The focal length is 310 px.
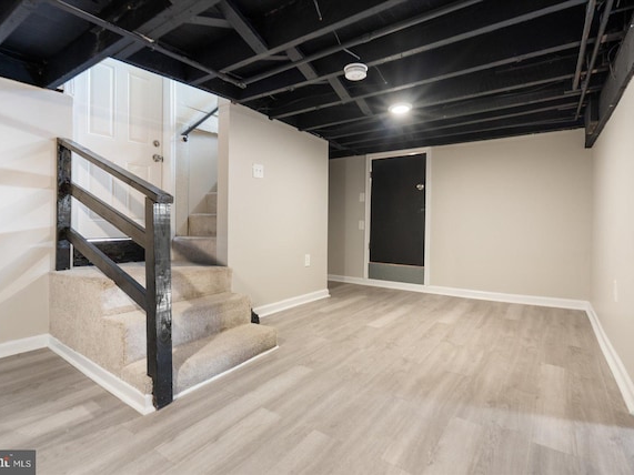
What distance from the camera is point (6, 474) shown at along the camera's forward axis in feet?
3.86

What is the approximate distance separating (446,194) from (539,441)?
341cm

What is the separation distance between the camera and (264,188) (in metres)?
3.21

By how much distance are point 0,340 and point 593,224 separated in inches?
210

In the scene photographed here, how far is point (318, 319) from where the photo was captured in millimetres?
3151

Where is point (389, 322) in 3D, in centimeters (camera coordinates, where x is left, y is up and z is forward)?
(-70, -83, 307)

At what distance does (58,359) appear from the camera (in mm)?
2114

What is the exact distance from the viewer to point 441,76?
2.23 m

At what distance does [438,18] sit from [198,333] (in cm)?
246

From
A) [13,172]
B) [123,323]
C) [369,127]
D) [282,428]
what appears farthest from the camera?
[369,127]

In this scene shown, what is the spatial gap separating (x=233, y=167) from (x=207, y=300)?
124cm

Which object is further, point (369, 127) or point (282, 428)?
point (369, 127)

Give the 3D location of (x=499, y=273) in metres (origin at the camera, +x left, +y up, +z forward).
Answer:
(-2.30, -0.46, 4.00)

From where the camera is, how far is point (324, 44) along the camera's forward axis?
2116 millimetres

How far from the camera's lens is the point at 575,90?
7.78 ft

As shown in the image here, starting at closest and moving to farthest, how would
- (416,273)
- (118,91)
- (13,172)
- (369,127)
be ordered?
(13,172)
(118,91)
(369,127)
(416,273)

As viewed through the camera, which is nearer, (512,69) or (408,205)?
(512,69)

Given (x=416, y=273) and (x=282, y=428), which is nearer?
(x=282, y=428)

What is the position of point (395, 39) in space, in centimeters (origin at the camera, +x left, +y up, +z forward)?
(-50, 126, 200)

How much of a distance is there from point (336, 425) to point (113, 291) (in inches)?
59.5

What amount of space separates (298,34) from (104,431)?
7.31 ft

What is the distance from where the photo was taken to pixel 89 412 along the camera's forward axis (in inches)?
60.0

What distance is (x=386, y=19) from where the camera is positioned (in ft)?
5.98
